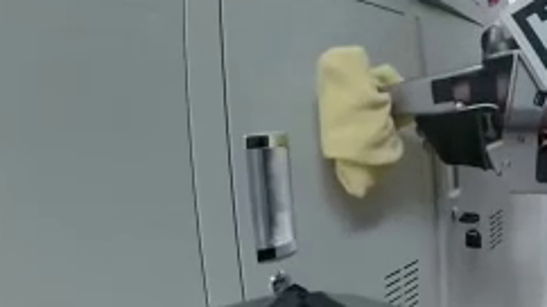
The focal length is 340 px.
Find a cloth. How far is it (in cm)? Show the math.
Position in the image: (360, 136)
Opposite edges: (357, 47), (363, 196)
Size in pixels = sqrt((363 - 357)^2 + (196 - 47)^2) = 149 px
Actual size ≈ 12.8 cm
Depth = focal length * actual size / size in pixels = 340 * 12.8 / 149 = 29.2 cm
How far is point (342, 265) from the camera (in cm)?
32.8
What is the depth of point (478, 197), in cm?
51.0
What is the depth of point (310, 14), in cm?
33.0
